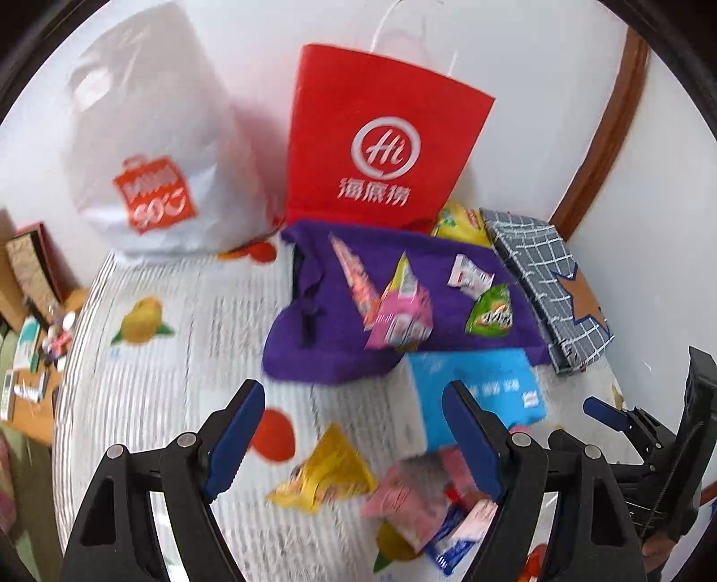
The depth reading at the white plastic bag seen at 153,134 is 159 mm.
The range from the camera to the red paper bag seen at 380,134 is 274 mm.
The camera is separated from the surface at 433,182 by 335 mm.
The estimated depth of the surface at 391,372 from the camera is 264 mm.
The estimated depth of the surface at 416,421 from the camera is 205 mm.
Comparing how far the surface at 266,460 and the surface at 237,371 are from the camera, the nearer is the surface at 266,460.
